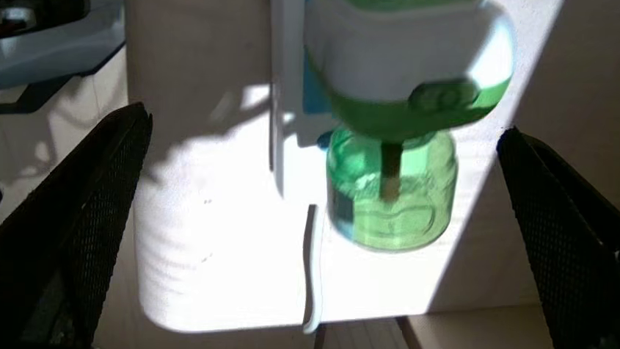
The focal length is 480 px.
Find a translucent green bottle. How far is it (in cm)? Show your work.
Position in the image: (387, 202)
Edges: (329, 188), (453, 191)
Apparent size = sqrt((453 - 329)**2 + (191 - 188)**2) = 124 px
Real size ~ 4.1 cm
Distance = focal length * real size / apparent size = 480 * 4.1 / 124 = 15.9 cm
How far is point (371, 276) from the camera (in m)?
0.320
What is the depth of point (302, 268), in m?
0.305
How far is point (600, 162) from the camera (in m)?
0.300
